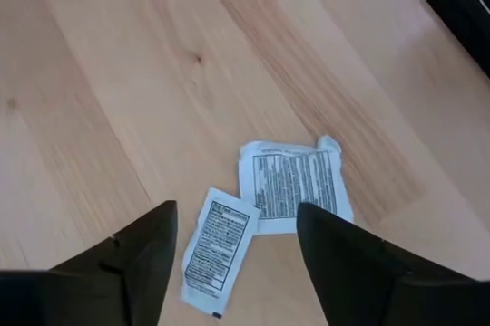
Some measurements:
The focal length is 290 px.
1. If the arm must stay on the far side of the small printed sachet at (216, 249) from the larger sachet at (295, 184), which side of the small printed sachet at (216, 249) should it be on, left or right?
Left
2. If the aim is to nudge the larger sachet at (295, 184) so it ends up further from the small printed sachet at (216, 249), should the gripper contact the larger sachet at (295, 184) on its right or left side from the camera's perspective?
Left
